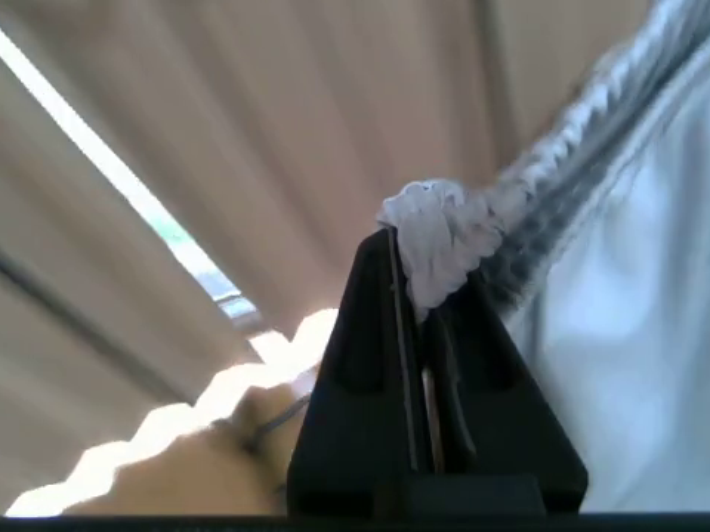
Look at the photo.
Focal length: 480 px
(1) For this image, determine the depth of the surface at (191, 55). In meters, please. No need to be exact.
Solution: Looks like 0.80 meters.
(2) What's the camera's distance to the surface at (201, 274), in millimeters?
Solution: It's 1060 millimeters away.
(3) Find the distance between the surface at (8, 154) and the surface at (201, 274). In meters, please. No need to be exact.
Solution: I'd say 0.40 meters.
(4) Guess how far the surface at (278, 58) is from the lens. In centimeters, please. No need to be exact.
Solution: Roughly 86 centimeters from the viewpoint.
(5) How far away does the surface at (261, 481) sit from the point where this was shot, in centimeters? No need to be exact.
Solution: That's 113 centimeters.
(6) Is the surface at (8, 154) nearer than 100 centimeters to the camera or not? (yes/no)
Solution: yes
